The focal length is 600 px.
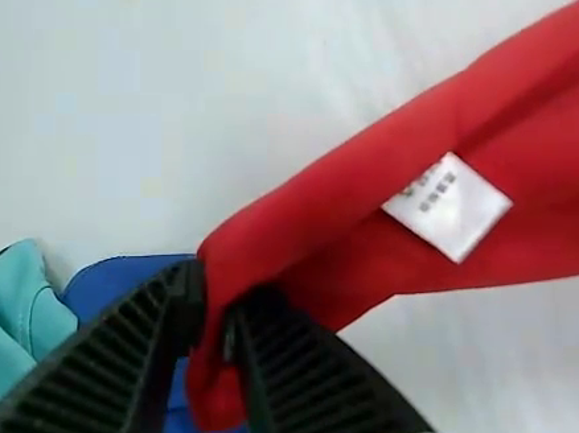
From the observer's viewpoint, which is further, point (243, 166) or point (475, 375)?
point (243, 166)

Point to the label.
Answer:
(447, 206)

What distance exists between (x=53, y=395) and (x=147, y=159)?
19.7 centimetres

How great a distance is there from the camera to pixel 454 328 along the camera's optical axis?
186 millimetres

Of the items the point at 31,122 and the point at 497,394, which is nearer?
the point at 497,394

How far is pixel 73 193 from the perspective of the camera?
30.8cm

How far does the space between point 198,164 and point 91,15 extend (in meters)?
0.122

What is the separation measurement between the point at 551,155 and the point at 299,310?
0.072 metres

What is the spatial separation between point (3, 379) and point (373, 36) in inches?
7.60

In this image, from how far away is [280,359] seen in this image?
101 millimetres

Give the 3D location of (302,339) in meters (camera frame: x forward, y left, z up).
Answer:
(0.107, -0.002, -0.022)

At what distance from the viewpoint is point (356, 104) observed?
0.212 m

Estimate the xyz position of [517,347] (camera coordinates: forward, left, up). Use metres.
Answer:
(0.175, -0.064, -0.037)

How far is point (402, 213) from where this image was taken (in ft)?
0.465

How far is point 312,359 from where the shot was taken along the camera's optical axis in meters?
0.101

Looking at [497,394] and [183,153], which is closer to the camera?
[497,394]

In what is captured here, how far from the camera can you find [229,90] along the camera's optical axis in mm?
249

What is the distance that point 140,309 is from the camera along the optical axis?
0.374 ft
